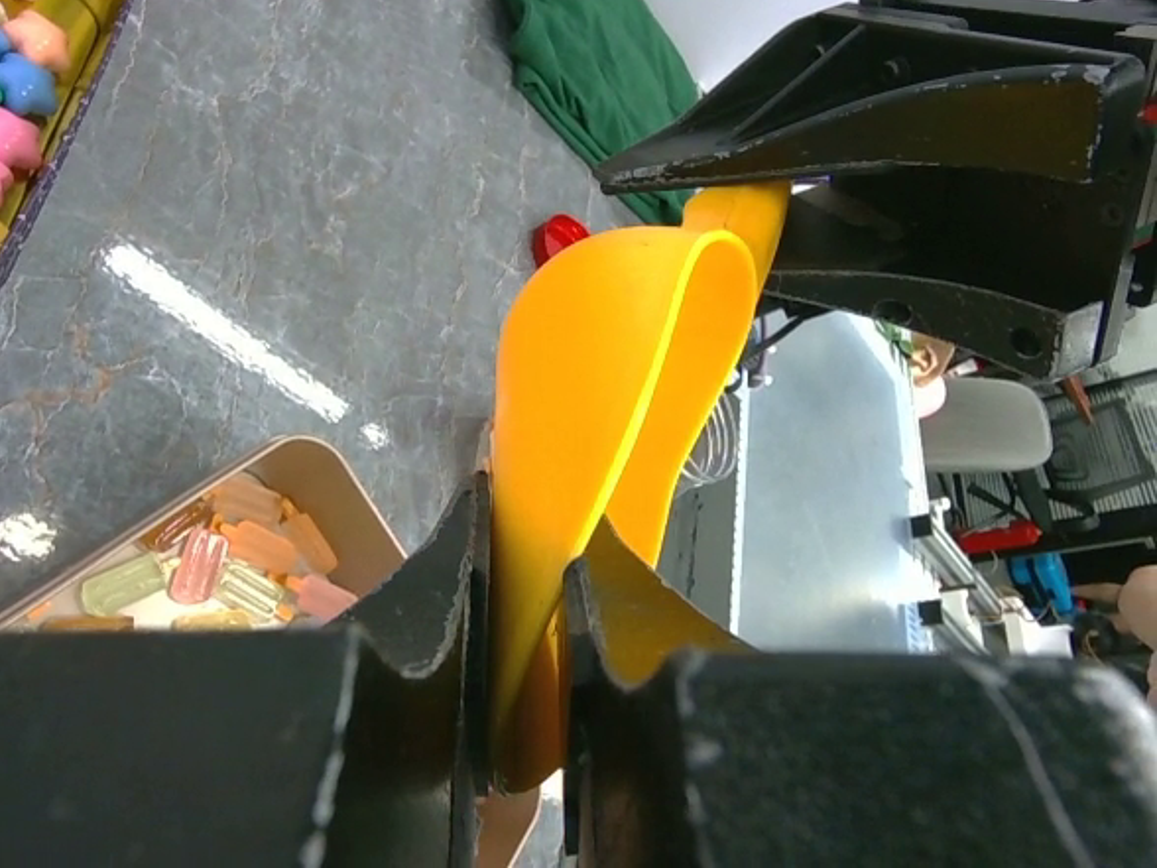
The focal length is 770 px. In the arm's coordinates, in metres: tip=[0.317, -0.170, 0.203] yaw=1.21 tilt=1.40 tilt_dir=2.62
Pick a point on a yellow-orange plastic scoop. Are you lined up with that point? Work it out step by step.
Yellow-orange plastic scoop: at (626, 331)
Spot straight below the gripper: (156, 624)
Error right in the image ~ -0.018 m, after correcting for the viewing angle (in raw pixels, the point is right of the landing spot)
Error up in the image ~ 0.011 m
Image right, in the arm's axes = (cos(yaw), sin(yaw)) = (cos(1.21), sin(1.21)) = (0.353, 0.936)
Image up, in the arm's axes = (-sin(yaw), cos(yaw)) = (-0.936, 0.353)
Move = error right * image right + error up * image up = -0.018 * (0.353, 0.936) + 0.011 * (-0.936, 0.353) = (-0.017, -0.013) m
Goal = tip + move = (0.317, -0.170) + (-0.017, -0.013) = (0.300, -0.183) m
Length of the move = sqrt((-0.017)**2 + (-0.013)**2) = 0.021 m
Lined up (within 0.02 m)? 0.021 >= 0.02, so no
